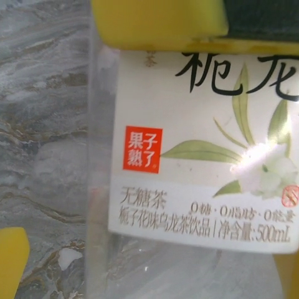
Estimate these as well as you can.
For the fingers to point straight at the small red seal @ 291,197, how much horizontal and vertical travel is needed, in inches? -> 1.5 inches to the right, 1.2 inches up
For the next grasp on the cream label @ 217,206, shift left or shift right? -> Right
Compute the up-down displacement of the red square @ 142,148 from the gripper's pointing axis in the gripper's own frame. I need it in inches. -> 1.6 inches up
